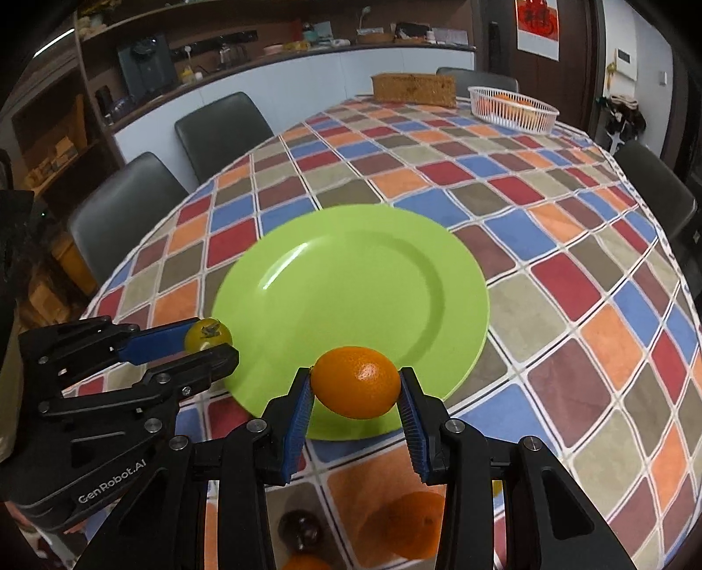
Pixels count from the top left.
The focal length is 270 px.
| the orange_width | 0.039 m |
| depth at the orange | 0.105 m |
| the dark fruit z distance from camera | 0.106 m |
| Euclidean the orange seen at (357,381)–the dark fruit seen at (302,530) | 0.097 m |
